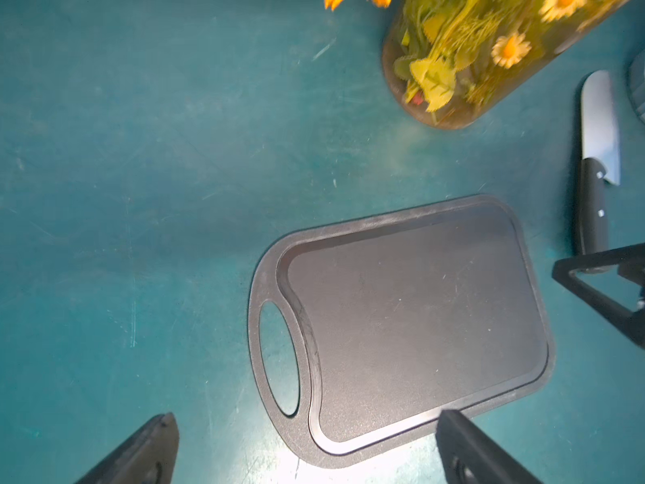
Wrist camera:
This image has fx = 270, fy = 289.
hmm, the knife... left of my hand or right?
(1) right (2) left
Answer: 1
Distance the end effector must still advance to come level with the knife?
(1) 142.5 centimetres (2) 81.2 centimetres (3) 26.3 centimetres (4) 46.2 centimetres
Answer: 3
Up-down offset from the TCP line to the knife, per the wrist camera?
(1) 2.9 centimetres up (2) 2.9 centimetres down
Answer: 1
